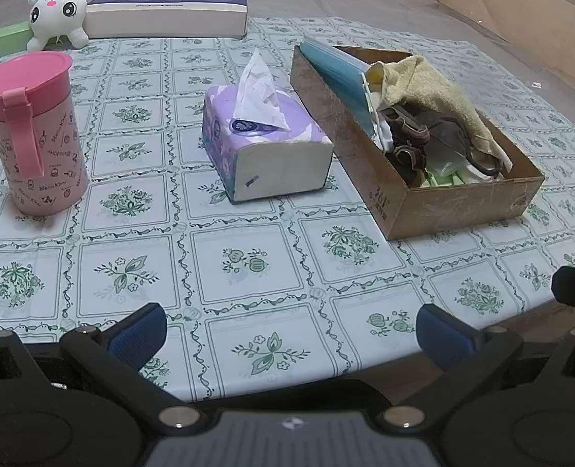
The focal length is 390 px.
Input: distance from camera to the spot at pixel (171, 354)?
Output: 257 mm.
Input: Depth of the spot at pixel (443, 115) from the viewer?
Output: 431 mm.
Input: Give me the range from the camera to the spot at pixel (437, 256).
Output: 355 mm.
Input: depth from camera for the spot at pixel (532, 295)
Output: 337 mm.
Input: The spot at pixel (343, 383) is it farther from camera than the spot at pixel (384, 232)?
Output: No.
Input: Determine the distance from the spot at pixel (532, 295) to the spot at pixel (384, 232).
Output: 176 mm.
